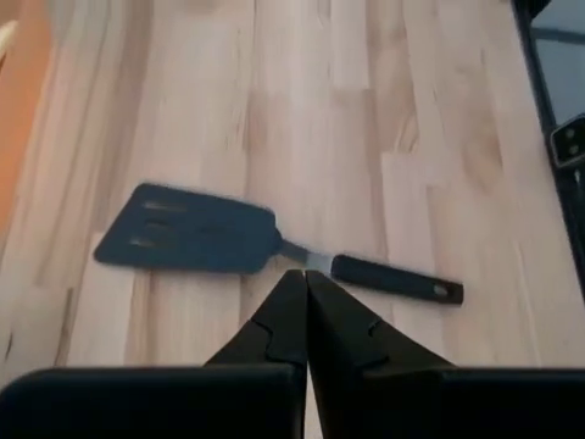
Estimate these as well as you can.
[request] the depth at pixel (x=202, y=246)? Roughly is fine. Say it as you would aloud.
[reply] three hundred thirty-five millimetres
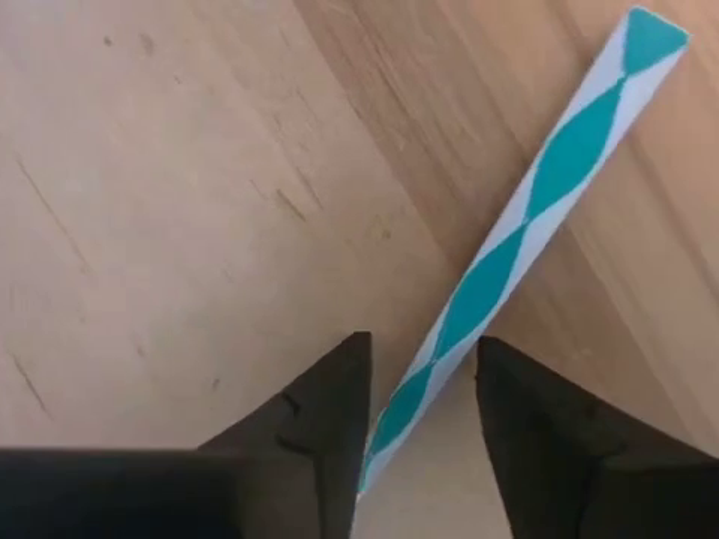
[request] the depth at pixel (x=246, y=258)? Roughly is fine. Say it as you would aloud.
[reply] one hundred four millimetres
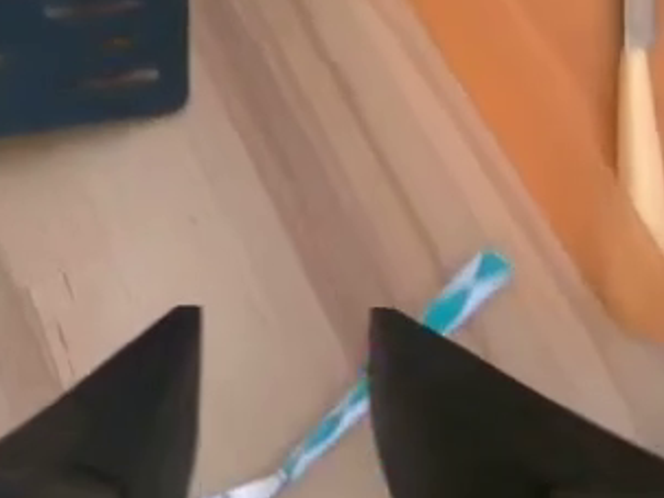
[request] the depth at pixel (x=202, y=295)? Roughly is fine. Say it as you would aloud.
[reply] two hundred eighty-eight millimetres
